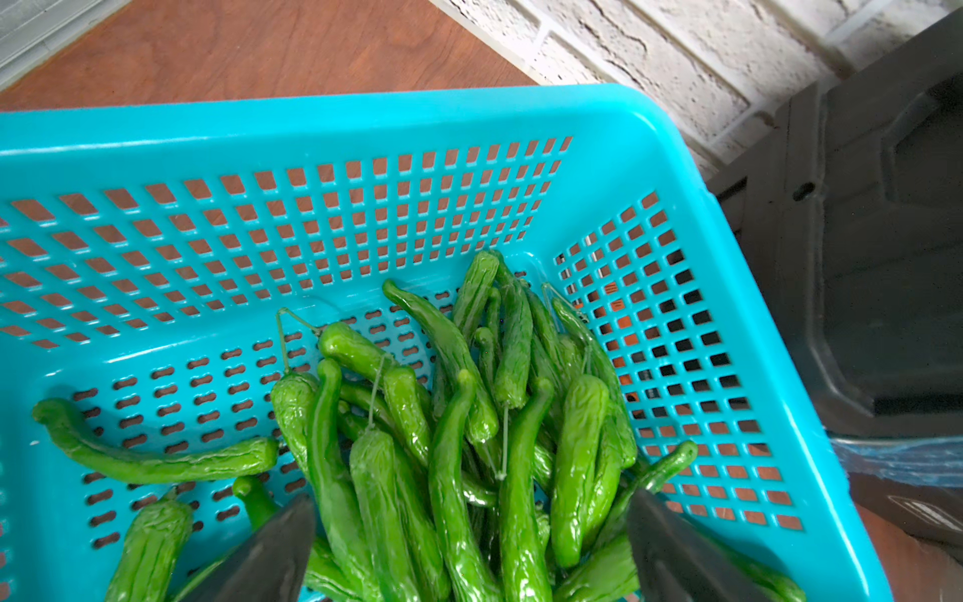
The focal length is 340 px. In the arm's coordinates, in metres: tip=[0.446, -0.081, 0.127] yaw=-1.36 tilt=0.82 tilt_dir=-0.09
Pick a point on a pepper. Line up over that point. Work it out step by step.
Pepper: at (158, 532)
Spot straight below the gripper: (429, 467)
Offset right in the picture ≈ -0.110 m
Offset up in the picture ≈ -0.020 m
Picture right, in the arm's axes = (cos(yaw), sin(yaw)) = (cos(-1.36), sin(-1.36)) = (0.209, -0.978)
Picture up, in the arm's axes = (-sin(yaw), cos(yaw)) = (0.978, 0.209)
Move = offset right × picture right + offset up × picture up = -0.110 × (0.209, -0.978) + (-0.020) × (0.978, 0.209) = (-0.043, 0.103) m
Goal = tip + move = (0.446, -0.081) + (-0.043, 0.103) = (0.403, 0.022) m
Distance to move = √((-0.043)² + 0.103²) = 0.112 m
Lined up before moving (within 0.02 m)? 0.112 ≥ 0.02, so no
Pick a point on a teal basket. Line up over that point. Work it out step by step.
Teal basket: at (185, 218)
Spot straight below the gripper: (429, 467)
Offset right in the picture ≈ -0.105 m
Offset up in the picture ≈ 0.092 m
Picture right, in the arm's axes = (cos(yaw), sin(yaw)) = (cos(-1.36), sin(-1.36)) = (0.209, -0.978)
Picture up, in the arm's axes = (-sin(yaw), cos(yaw)) = (0.978, 0.209)
Move = offset right × picture right + offset up × picture up = -0.105 × (0.209, -0.978) + 0.092 × (0.978, 0.209) = (0.068, 0.122) m
Goal = tip + move = (0.446, -0.081) + (0.068, 0.122) = (0.514, 0.041) m
Distance to move = √(0.068² + 0.122²) = 0.140 m
Lined up before moving (within 0.02 m)? 0.140 ≥ 0.02, so no
